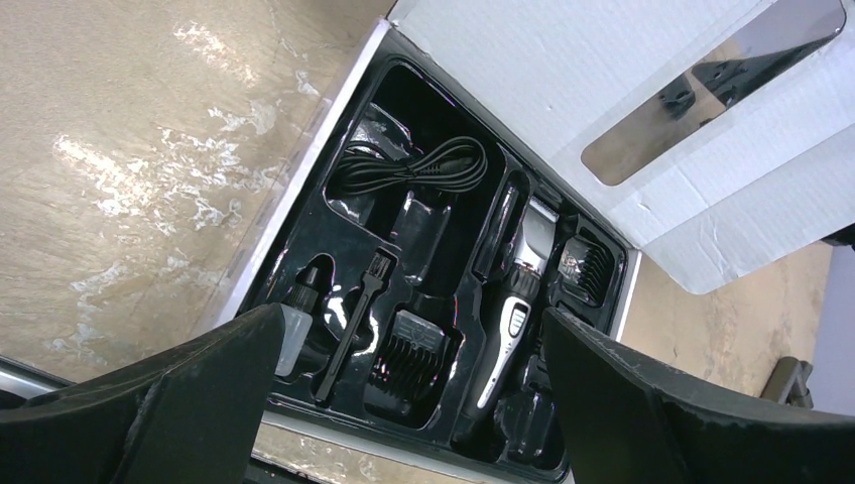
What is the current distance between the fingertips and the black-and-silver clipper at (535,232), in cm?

18.6 centimetres

